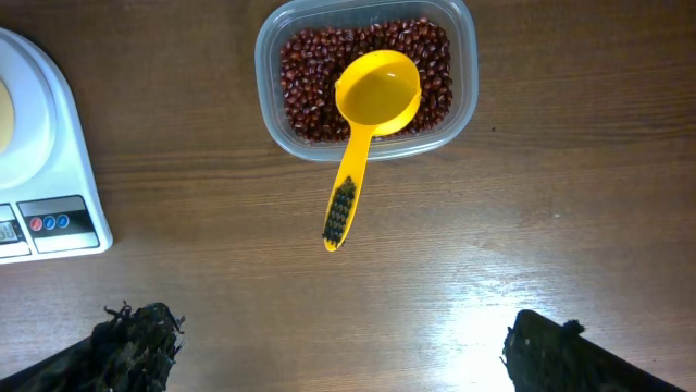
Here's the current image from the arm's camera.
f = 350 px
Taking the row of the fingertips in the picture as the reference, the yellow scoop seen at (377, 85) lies above it.
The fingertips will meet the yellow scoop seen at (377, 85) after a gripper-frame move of 2.4 cm right, 3.5 cm up and 21.5 cm forward.
